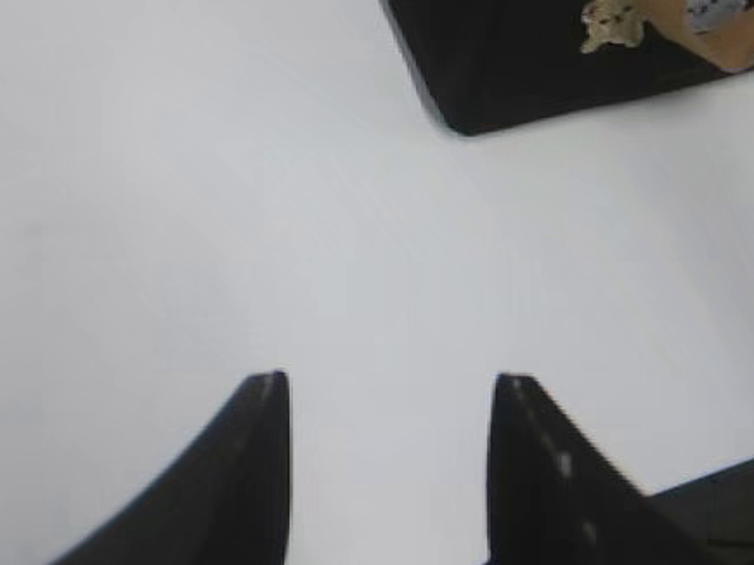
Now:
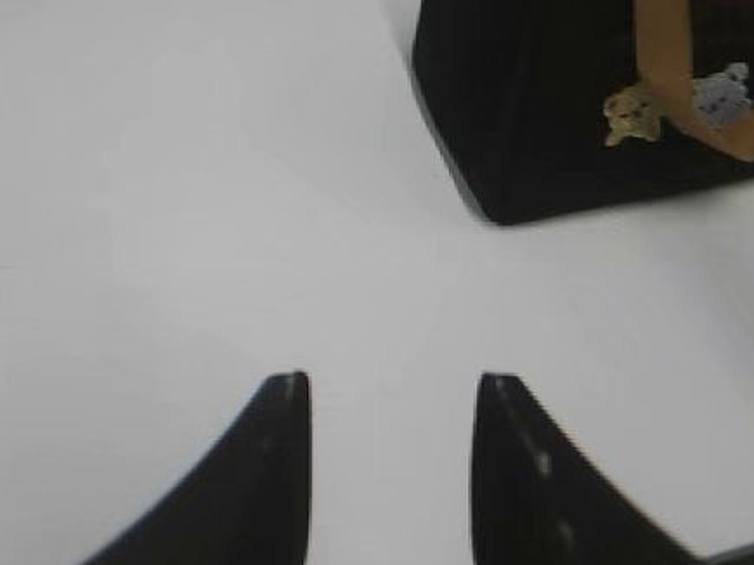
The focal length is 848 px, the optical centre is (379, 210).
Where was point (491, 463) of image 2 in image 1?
on the gripper
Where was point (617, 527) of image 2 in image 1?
on the gripper
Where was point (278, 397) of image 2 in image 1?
on the gripper
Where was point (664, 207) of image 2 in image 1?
[640, 109]
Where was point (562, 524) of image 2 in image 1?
on the gripper
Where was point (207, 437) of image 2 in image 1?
[147, 392]
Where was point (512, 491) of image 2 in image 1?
on the gripper
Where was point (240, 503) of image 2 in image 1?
on the gripper
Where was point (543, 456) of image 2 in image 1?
on the gripper
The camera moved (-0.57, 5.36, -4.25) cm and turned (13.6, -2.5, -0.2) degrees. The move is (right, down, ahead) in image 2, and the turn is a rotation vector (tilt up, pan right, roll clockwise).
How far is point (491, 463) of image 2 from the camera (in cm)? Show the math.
In image 1: it moves with the camera, so can't triangulate
Estimated depth ≈ 10.2 cm
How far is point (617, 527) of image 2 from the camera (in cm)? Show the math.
In image 1: it moves with the camera, so can't triangulate
Estimated depth ≈ 8.0 cm
